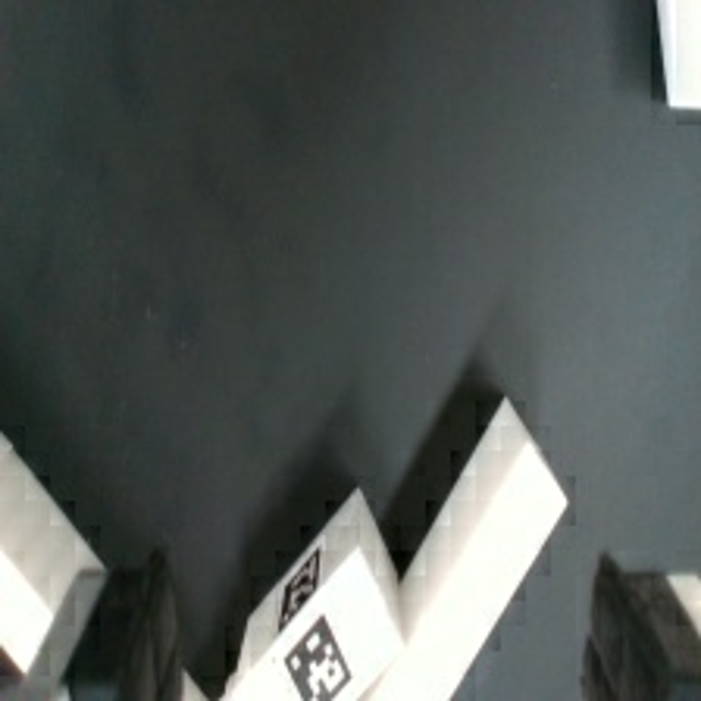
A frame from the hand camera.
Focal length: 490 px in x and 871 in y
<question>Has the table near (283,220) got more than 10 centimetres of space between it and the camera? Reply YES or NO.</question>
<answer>YES</answer>
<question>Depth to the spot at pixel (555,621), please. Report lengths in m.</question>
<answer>The spot at pixel (555,621) sits about 0.227 metres away.</answer>
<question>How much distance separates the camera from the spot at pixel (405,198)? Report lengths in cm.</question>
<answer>The depth is 19.9 centimetres.</answer>
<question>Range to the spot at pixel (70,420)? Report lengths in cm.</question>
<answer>Roughly 21.4 centimetres.</answer>
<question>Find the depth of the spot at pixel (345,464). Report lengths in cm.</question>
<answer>Somewhere near 21.6 centimetres.</answer>
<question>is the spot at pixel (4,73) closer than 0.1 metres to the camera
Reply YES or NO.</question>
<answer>NO</answer>
